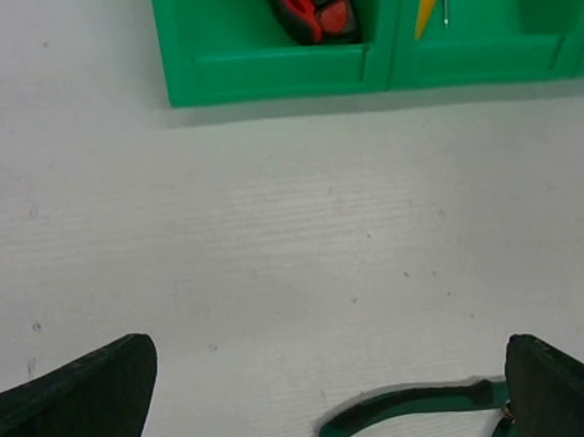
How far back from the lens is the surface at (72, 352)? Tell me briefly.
About 315 millimetres.
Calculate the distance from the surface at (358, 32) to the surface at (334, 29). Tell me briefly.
22 millimetres or so.
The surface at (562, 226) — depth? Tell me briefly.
About 368 millimetres.
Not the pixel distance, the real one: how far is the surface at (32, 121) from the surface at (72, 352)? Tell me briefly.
Approximately 125 millimetres.
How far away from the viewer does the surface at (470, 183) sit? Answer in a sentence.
The surface at (470, 183) sits about 363 millimetres away.
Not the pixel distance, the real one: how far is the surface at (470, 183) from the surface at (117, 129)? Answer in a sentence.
I'd say 210 millimetres.
